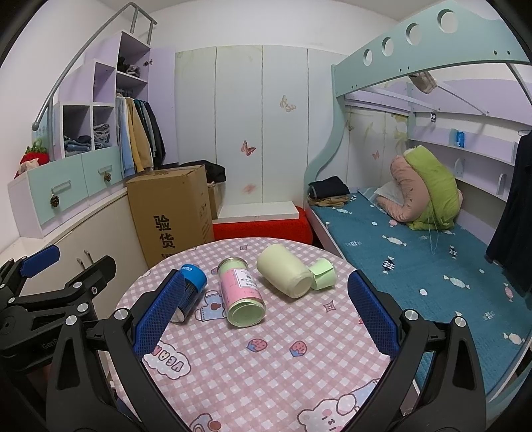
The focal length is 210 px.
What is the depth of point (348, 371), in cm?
21.9
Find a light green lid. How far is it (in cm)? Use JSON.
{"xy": [246, 312], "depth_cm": 30.8}
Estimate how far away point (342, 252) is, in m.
1.058
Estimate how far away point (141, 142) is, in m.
1.163
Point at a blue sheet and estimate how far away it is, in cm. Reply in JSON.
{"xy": [398, 258], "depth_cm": 90.6}
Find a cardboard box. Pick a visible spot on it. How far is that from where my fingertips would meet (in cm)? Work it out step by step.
Where the fingertips would meet: pixel (268, 270), depth: about 12.9 cm
Cardboard box: pixel (216, 189), depth: about 159.7 cm
Forward = object depth - fingertip depth = 159.7 - 12.9 = 146.8 cm
Right of the fingertips: about -39.6 cm
Down from the fingertips: about -23.0 cm
Total distance = sqrt(forward^2 + right^2 + down^2) = sqrt(146.8^2 + (-39.6)^2 + (-23.0)^2) = 153.8 cm
